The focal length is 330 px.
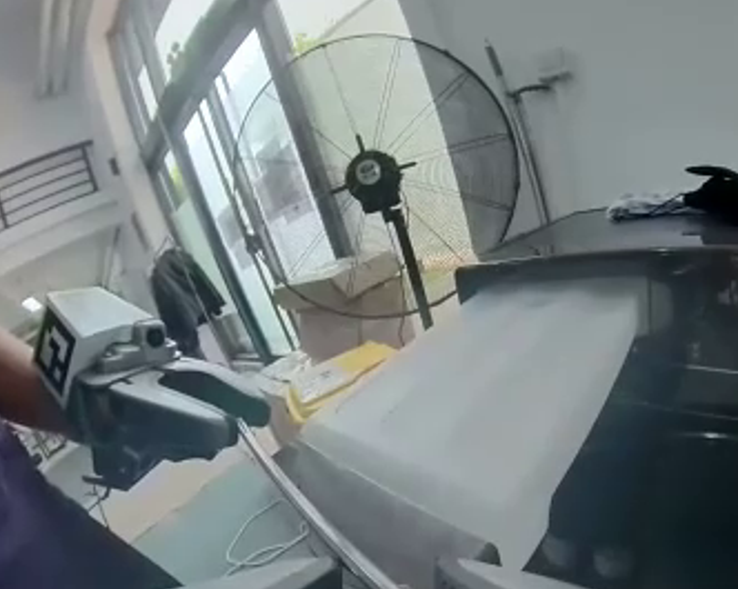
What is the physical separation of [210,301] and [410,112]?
2.752 metres

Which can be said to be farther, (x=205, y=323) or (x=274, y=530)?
(x=205, y=323)

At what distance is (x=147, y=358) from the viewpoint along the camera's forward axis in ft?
0.828

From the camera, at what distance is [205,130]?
2.681 metres

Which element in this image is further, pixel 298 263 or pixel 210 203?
pixel 210 203

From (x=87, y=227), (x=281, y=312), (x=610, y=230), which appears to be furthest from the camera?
(x=87, y=227)

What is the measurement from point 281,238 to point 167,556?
216.4 centimetres

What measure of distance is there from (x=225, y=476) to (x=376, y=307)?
1.369m

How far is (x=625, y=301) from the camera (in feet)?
0.844

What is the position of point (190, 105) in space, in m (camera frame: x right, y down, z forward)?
(-1.512, -1.704, 2.725)

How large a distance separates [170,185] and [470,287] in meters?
4.202

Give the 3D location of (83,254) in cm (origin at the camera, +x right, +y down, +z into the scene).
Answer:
(-412.5, -82.5, 423.9)

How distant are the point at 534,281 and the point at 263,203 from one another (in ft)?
8.059

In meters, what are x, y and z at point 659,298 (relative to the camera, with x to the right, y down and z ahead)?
(0.244, -0.011, 0.236)

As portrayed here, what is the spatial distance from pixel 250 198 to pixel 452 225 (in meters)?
1.837

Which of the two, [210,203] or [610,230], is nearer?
[610,230]

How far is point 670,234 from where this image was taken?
27.4 cm

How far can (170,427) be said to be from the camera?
19.9cm

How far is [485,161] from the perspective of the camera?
3.359 ft

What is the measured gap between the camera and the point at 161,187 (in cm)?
374.8

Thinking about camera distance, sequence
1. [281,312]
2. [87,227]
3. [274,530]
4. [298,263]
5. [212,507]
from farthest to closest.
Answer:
[87,227]
[281,312]
[298,263]
[212,507]
[274,530]

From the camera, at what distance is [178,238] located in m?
3.842

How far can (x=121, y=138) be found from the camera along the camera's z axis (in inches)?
138.40
